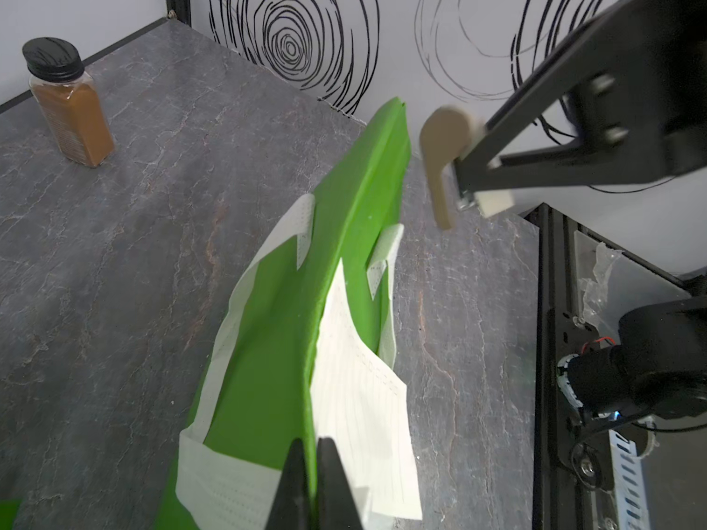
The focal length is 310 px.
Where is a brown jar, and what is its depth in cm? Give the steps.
Location: (63, 90)
Endpoints: (43, 113), (94, 87)
Apparent span = √((94 − 43)² + (113 − 87)²) = 57 px
Actual span ≈ 5.4 cm
Depth = focal length × actual span / apparent span = 310 × 5.4 / 57 = 29.4 cm
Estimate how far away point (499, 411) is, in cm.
35.4
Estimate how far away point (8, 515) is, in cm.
19.4
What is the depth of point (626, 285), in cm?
50.5
